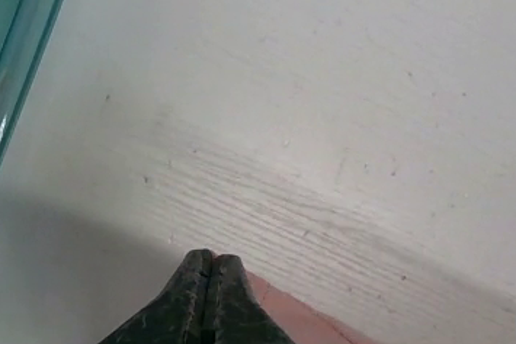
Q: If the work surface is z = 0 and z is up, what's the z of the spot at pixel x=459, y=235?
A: about 0.0 centimetres
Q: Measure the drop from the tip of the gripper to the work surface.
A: about 17.1 centimetres
